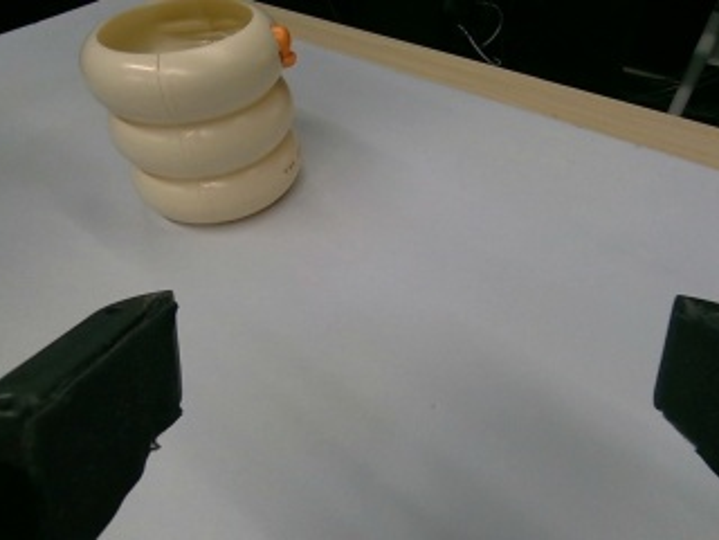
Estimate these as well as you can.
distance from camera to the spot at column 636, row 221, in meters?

0.275 m

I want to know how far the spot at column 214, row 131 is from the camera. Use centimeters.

24.7 cm

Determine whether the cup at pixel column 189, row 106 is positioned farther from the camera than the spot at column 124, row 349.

yep

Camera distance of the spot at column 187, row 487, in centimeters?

18.9 cm

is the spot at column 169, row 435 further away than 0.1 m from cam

yep

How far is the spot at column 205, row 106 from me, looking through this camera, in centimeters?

23.5 cm

